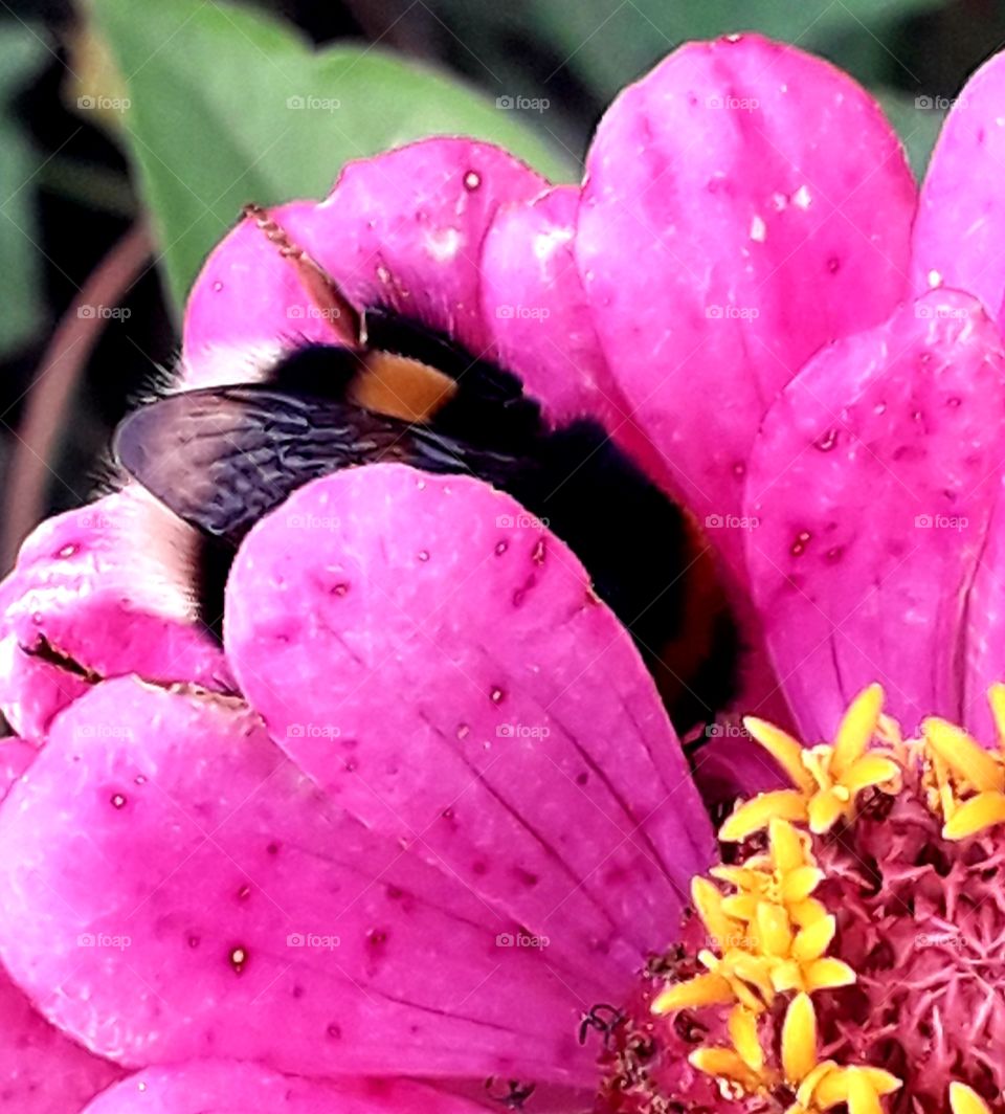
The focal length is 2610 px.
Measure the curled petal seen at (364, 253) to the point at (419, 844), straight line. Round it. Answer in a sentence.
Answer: It's about 2 cm.
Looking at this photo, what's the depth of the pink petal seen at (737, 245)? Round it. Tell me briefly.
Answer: Around 8 cm.
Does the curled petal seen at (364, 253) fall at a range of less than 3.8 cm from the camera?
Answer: no
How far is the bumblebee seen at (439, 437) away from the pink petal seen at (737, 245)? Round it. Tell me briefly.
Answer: approx 1 cm
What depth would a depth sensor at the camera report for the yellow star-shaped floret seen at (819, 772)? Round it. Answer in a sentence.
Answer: I'd estimate 8 cm.
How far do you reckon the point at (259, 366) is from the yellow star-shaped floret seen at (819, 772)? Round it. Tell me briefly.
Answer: 2 cm or so.
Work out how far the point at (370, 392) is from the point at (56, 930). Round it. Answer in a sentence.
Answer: My estimate is 2 cm.
